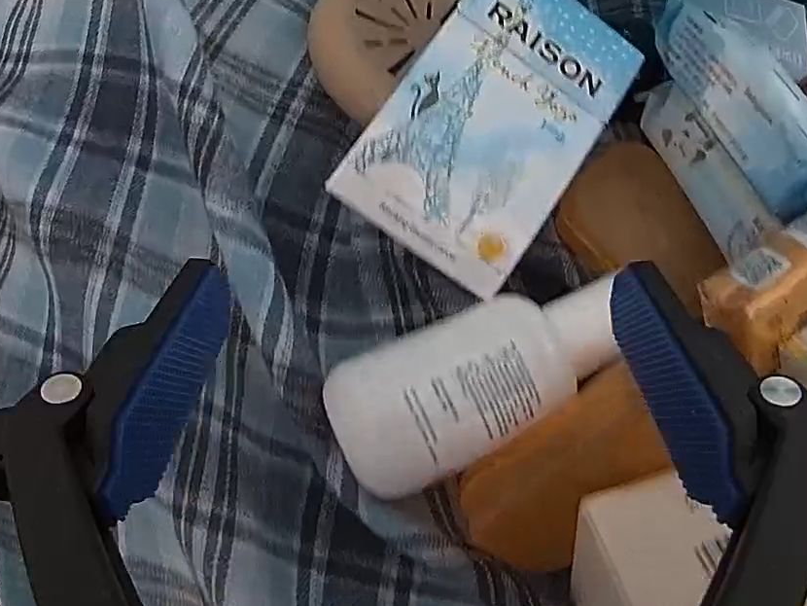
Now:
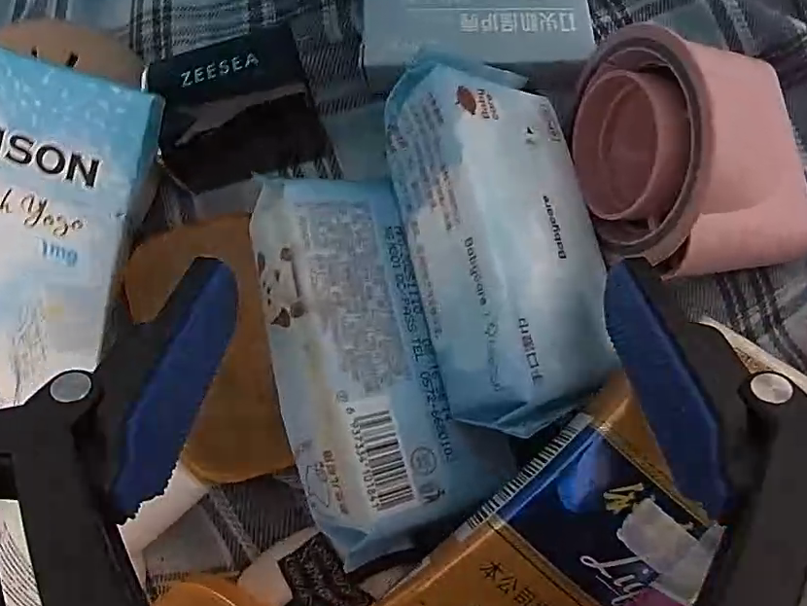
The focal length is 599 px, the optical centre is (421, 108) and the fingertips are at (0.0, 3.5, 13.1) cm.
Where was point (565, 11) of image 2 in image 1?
[796, 51]
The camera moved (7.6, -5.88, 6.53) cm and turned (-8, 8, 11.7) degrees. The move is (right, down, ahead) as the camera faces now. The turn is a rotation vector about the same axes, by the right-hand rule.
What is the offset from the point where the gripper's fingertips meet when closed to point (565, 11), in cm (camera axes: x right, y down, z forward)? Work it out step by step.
In image 1: (796, 51)
Lens distortion: too large to triangulate
Depth ≈ 16.2 cm
Right of the camera = (x − centre x) × depth / focal length = (565 − 421) × 16.2 / 599 = 3.9 cm
Down from the camera = (y − centre y) × depth / focal length = (11 − 108) × 16.2 / 599 = -2.6 cm
Offset = (right, down, depth) − fingertips = (3.9, -2.6, 16.2) − (0.0, 3.5, 13.1) = (3.9, -6.1, 3.1) cm
Between the fingers? no
